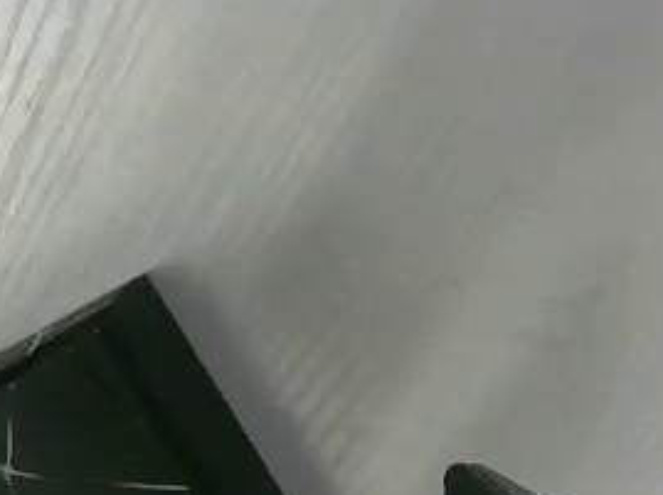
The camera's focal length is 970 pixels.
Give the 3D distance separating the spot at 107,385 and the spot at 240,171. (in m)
0.053 meters
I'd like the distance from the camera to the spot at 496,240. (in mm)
197 millimeters
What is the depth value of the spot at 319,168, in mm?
195 millimeters
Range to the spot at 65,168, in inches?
7.8 inches
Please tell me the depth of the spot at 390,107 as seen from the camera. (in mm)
192 millimeters
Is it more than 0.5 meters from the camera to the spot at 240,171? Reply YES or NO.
NO
